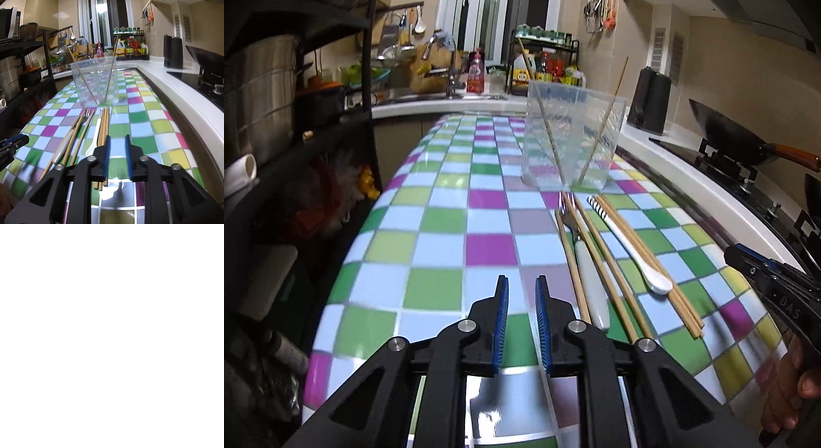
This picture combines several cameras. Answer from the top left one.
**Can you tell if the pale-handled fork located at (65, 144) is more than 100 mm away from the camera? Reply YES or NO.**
YES.

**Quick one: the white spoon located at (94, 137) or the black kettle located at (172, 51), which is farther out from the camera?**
The black kettle.

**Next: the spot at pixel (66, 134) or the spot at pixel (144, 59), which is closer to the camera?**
The spot at pixel (66, 134).

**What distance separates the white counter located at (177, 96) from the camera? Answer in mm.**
258 mm.

